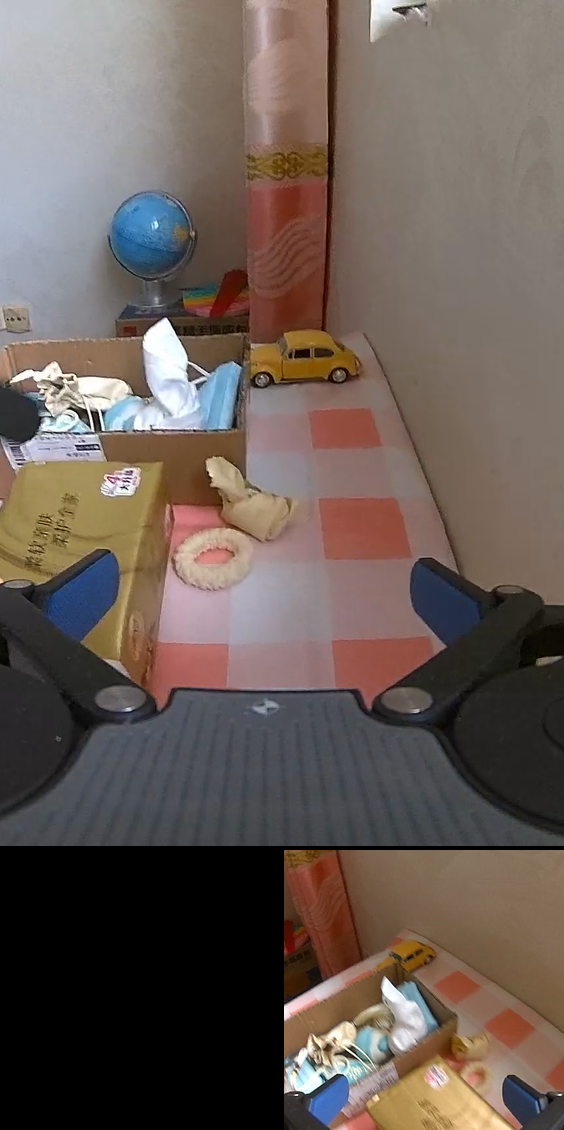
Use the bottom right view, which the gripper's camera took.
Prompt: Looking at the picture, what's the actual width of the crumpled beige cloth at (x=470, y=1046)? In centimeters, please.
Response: Around 4.6cm, I'd say.

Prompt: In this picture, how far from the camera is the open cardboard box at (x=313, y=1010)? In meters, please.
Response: Its depth is about 0.331m.

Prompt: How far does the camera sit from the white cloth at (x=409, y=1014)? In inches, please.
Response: That's 11.2in.

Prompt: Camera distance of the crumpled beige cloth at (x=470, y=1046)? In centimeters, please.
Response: The camera is 29.7cm from the crumpled beige cloth at (x=470, y=1046).

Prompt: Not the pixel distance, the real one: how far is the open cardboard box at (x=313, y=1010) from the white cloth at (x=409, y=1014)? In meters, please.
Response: Best guess: 0.138m.

